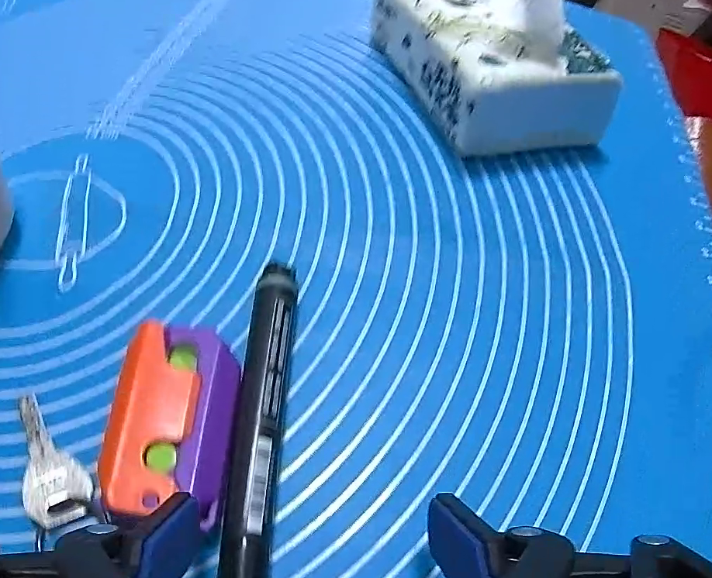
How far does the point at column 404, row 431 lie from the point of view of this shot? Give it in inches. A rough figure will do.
8 inches
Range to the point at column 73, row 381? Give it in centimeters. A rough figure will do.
20 centimeters
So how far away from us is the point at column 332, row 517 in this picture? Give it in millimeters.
178 millimeters
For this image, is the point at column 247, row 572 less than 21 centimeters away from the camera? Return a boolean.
true
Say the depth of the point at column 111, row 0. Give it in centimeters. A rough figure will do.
40 centimeters
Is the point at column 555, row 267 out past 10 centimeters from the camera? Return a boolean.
true
